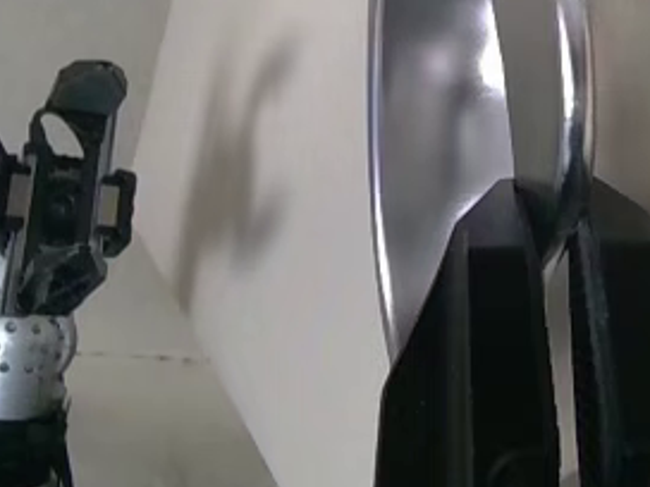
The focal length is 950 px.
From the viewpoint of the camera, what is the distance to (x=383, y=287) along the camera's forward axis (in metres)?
0.236

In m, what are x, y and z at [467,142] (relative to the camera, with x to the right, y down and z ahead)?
(0.034, -0.024, 0.225)

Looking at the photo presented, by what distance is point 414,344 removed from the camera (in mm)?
81

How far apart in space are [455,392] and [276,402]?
36.3 centimetres

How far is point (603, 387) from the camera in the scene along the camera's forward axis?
7.3 centimetres

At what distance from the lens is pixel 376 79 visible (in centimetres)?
23.7

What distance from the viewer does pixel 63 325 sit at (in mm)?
508

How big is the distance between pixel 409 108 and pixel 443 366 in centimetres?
16.2

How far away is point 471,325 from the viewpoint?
0.080 m

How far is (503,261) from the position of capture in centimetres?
8.7

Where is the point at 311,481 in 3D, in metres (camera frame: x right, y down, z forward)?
(-0.004, 0.093, 0.382)

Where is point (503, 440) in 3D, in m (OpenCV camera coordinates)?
(0.014, 0.015, 0.072)

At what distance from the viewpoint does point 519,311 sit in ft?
0.266

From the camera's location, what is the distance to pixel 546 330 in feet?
0.263
